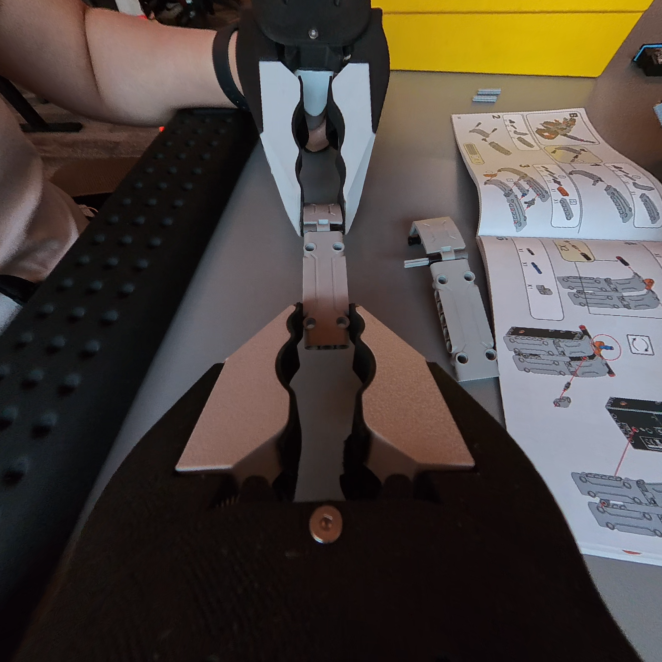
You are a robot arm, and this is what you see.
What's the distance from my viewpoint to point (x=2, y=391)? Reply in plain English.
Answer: The photo places point (x=2, y=391) at a depth of 155 millimeters.
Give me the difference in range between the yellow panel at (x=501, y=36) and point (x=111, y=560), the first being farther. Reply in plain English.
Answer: The depth offset of the yellow panel at (x=501, y=36) relative to point (x=111, y=560) is 244 millimeters.
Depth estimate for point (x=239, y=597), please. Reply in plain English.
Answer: From the viewpoint of this photo, point (x=239, y=597) is 42 millimeters away.
